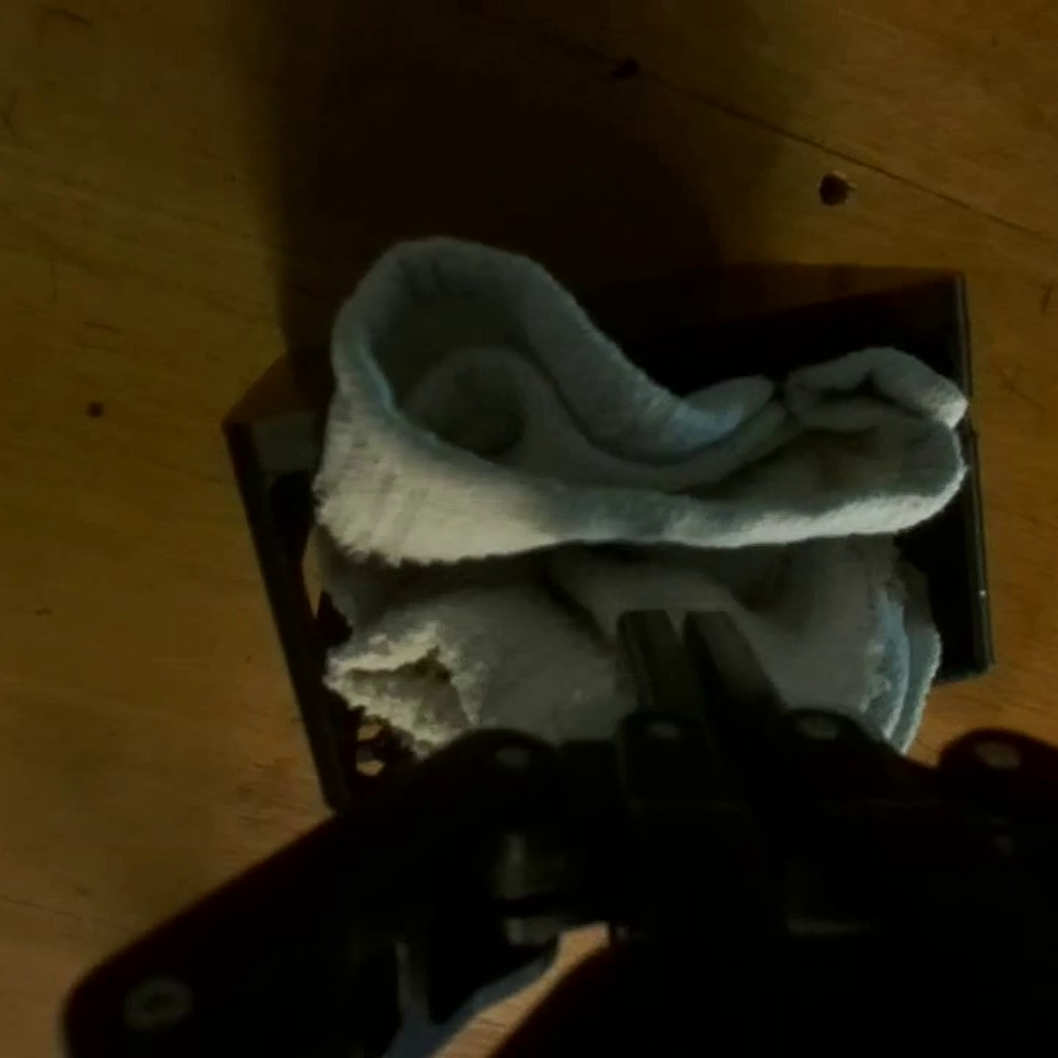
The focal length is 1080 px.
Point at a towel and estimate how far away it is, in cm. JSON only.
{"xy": [550, 497], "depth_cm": 16.1}
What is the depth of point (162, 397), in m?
0.32
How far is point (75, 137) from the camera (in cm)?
29.6
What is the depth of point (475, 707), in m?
0.18
